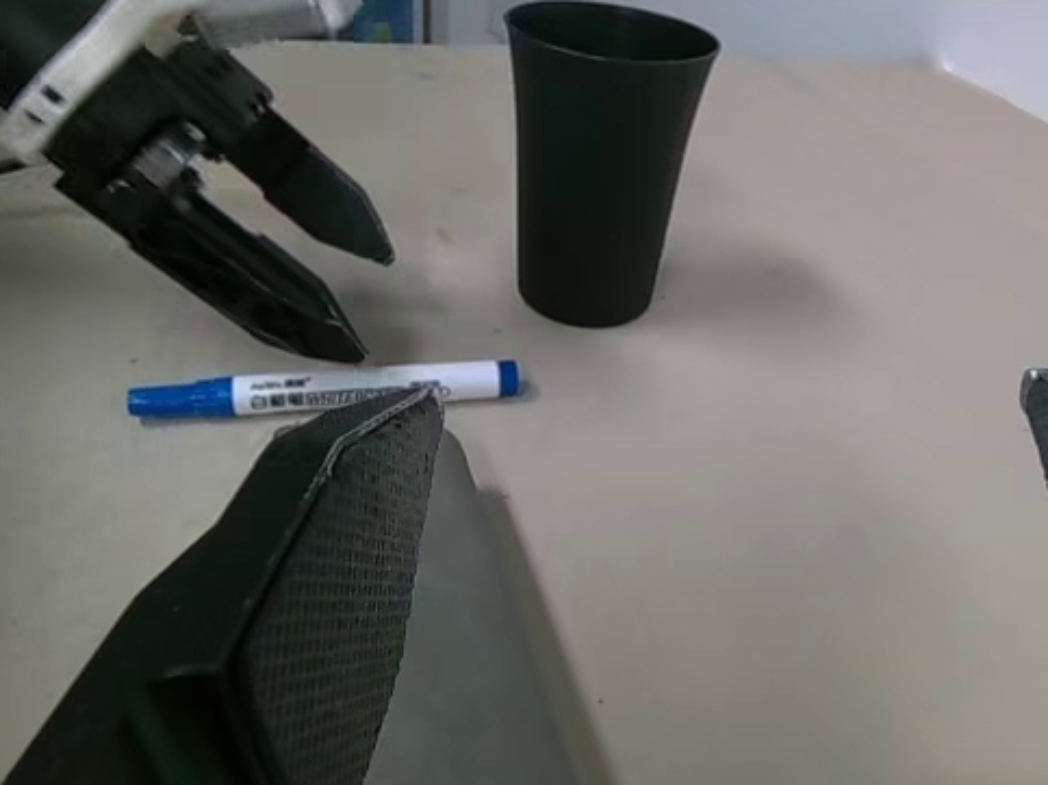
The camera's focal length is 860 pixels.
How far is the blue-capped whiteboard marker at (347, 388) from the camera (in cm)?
26.5
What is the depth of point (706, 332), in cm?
34.9
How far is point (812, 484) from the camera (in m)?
0.276
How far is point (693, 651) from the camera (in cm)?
21.8
